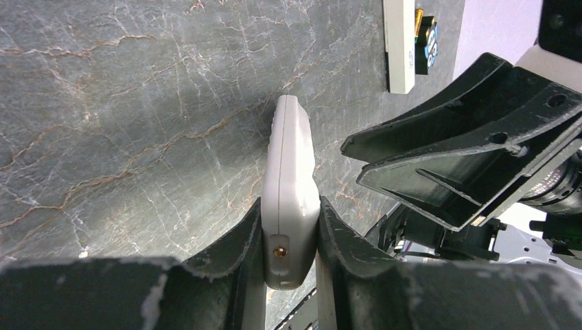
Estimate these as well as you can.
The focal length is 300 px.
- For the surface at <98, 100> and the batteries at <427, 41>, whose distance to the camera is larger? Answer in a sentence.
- I'd go with the batteries at <427, 41>.
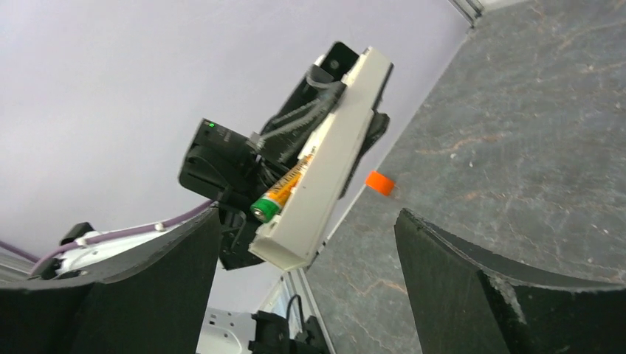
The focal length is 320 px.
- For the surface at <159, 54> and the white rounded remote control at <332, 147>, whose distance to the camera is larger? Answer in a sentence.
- I'd go with the surface at <159, 54>.
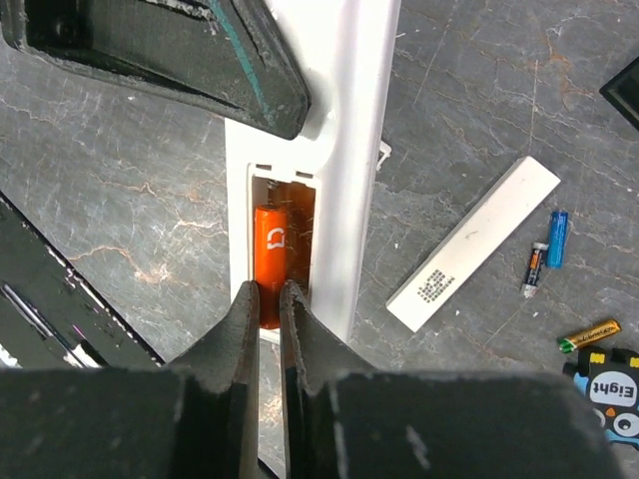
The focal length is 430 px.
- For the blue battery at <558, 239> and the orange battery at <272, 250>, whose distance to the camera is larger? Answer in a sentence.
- I'd go with the blue battery.
